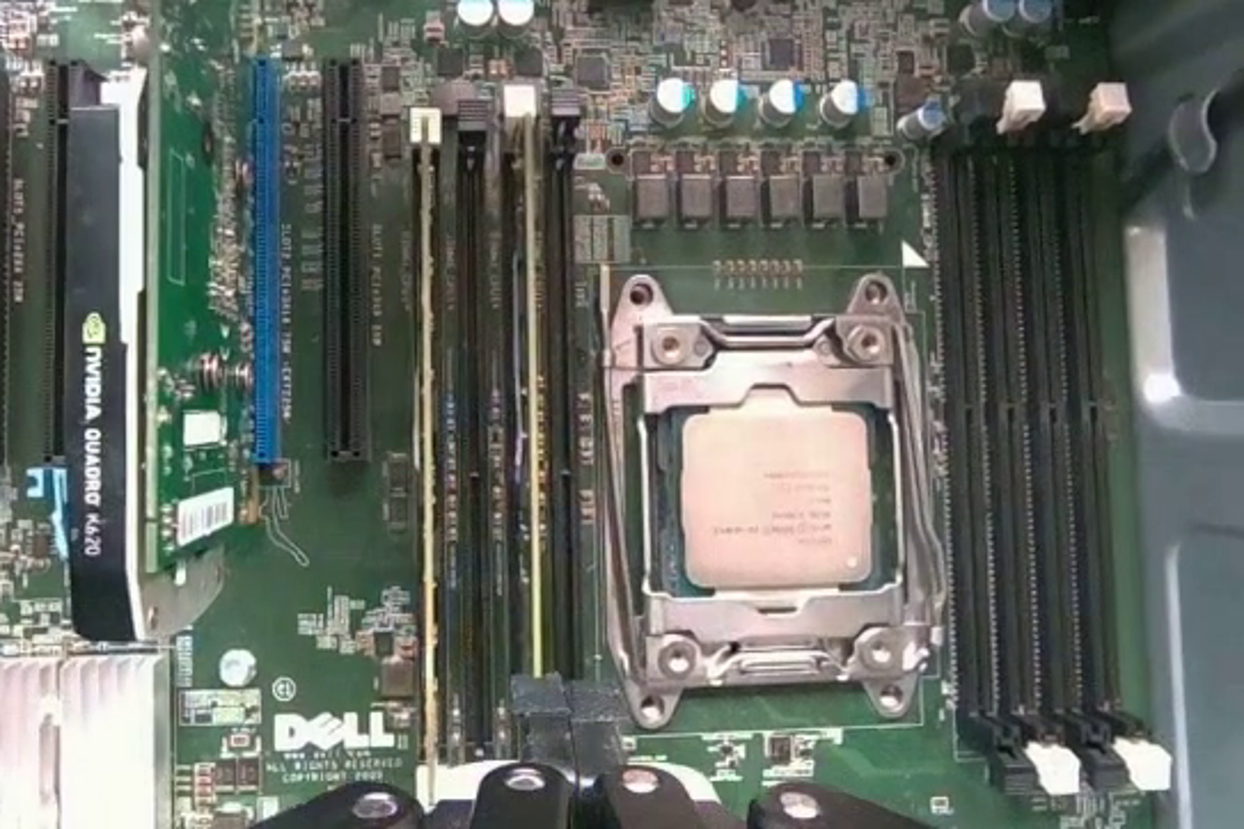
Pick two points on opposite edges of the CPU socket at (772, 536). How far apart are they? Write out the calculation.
True span ≈ 8.4 cm
Edge pixels: (762, 316), (779, 686)
Span in pixels = √((779 - 762)² + (686 - 316)²) = 370 px
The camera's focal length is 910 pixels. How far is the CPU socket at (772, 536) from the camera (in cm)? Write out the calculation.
Depth = focal length × true span / span in pixels = 910 × 8.4 / 370 = 20.7 cm
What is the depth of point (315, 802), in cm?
10.1
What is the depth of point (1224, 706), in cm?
19.5
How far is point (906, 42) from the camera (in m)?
0.219
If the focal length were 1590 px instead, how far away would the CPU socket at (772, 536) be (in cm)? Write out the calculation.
Depth = focal length × true span / span in pixels = 1590 × 8.4 / 370 = 36.1 cm
